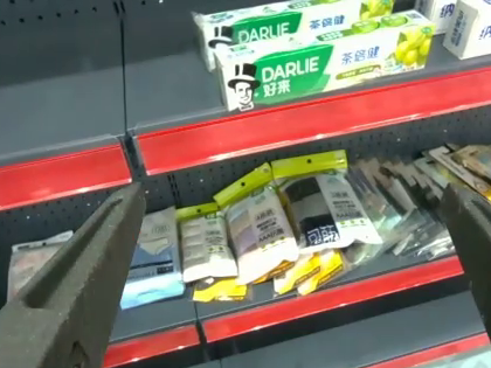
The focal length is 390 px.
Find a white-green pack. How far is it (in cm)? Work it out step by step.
Position in the image: (282, 69)
Opposite edges: (323, 34), (334, 89)
Apparent size = √((334 − 323)² + (89 − 34)²) = 56 px
Physical size ≈ 5.4 cm
Distance from the camera = focal length × physical size / apparent size = 390 × 5.4 / 56 = 37.6 cm
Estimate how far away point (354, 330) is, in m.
1.036
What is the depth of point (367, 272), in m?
0.708
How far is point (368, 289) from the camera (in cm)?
71.6
